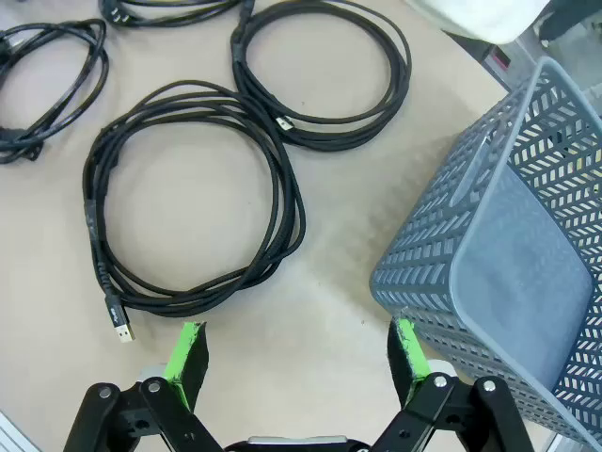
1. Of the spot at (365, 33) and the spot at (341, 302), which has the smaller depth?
The spot at (341, 302), I think.
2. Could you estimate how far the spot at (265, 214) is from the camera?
It's 25.8 cm away.
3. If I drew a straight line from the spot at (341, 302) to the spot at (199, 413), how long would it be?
Approximately 14.1 cm.
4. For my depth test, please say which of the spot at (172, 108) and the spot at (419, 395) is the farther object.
It's the spot at (172, 108).
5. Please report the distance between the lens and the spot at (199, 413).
Depth: 22.7 cm.
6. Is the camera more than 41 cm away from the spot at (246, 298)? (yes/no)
no
